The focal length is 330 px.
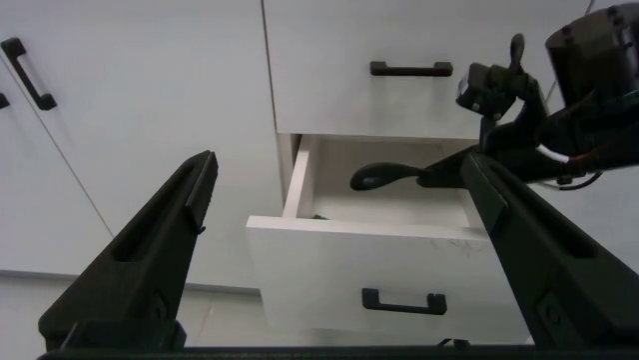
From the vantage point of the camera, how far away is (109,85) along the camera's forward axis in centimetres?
46.8

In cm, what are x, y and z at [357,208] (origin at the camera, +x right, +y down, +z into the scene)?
(7.5, 3.7, 60.1)

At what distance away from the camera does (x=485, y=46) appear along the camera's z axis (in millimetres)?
399

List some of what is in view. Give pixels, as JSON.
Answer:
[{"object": "drawer", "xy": [349, 260]}]

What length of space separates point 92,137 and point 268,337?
1.884 ft

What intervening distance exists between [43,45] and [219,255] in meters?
0.45

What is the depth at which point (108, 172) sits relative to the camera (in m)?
0.57

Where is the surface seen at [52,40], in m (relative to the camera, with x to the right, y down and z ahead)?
(-0.356, -0.200, 0.435)

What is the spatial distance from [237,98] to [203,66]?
0.06 metres

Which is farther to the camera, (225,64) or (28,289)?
(28,289)

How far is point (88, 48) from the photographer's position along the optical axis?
1.435 ft

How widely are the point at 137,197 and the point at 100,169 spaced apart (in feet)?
0.25

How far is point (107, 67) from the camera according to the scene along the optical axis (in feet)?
1.48

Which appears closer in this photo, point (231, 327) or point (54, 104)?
point (54, 104)

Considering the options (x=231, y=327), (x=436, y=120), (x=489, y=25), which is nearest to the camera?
(x=489, y=25)

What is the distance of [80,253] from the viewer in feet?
2.40

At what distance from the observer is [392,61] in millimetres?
419

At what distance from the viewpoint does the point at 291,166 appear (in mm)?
535
